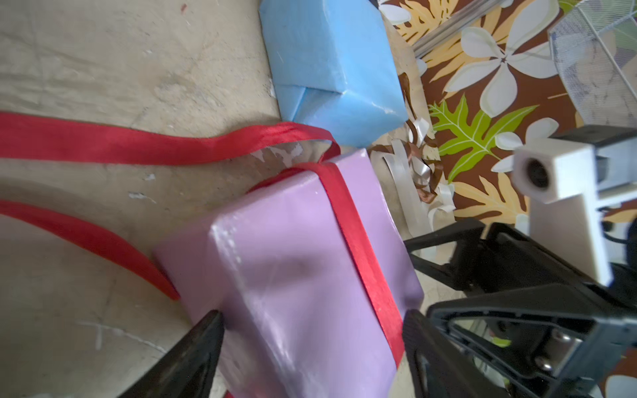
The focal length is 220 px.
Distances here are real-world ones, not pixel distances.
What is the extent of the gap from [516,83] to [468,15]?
0.741 feet

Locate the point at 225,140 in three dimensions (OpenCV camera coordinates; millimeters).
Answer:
(-68, -40, 167)

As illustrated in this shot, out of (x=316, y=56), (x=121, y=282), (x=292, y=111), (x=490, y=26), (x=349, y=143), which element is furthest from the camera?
(x=490, y=26)

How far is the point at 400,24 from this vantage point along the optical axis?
24.79 inches

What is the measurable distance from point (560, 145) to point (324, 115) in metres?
0.16

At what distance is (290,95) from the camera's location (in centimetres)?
20.5

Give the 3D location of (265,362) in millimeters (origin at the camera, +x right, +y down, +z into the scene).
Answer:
(-21, 62, 90)

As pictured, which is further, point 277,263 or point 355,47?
point 355,47

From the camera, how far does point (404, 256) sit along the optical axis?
0.571ft

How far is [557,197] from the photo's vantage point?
5.39 inches

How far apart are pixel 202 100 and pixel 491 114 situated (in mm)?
710

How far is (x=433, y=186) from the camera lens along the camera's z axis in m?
0.48

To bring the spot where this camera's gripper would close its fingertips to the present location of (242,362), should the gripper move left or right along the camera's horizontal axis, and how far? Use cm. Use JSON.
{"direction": "left", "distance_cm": 3.5}

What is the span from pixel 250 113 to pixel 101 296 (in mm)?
153

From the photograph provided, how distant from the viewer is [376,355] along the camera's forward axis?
4.96 inches

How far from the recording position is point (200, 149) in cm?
15.9

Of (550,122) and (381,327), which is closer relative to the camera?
(381,327)

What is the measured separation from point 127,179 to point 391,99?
0.757ft

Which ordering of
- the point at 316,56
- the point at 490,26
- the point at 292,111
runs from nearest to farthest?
1. the point at 316,56
2. the point at 292,111
3. the point at 490,26

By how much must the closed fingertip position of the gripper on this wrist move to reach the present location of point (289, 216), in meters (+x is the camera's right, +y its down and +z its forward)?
(-0.013, -0.042, 0.010)

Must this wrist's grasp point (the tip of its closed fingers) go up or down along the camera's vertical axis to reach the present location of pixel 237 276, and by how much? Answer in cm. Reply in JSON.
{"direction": "up", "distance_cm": 2.3}

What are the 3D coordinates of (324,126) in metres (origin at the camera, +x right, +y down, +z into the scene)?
(0.007, -0.062, 0.209)

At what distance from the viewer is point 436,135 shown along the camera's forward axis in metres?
0.69

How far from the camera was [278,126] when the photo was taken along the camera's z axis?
0.593 feet

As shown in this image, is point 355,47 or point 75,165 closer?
point 75,165

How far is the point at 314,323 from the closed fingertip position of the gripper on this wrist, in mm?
7

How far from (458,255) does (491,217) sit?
50.9 centimetres
